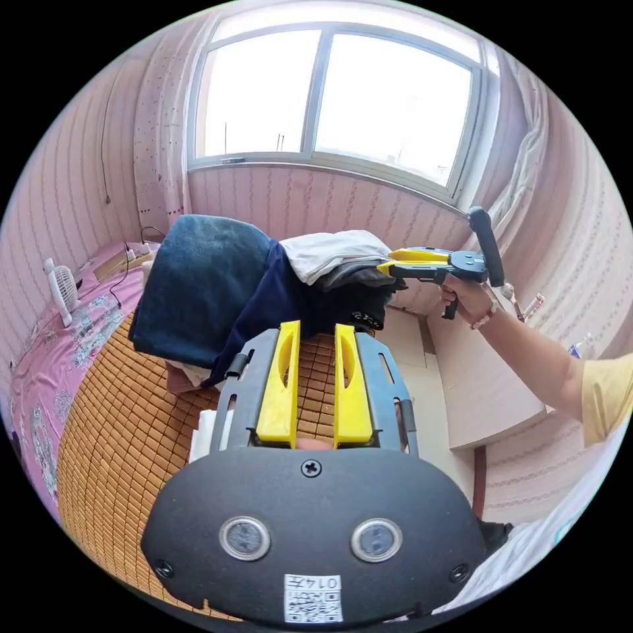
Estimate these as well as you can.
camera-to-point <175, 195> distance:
101.7 centimetres
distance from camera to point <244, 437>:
5.7 centimetres
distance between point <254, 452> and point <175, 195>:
184.5 centimetres
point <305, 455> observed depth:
4.9 centimetres
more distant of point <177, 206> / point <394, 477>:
Point <177, 206>
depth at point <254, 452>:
4.8 centimetres
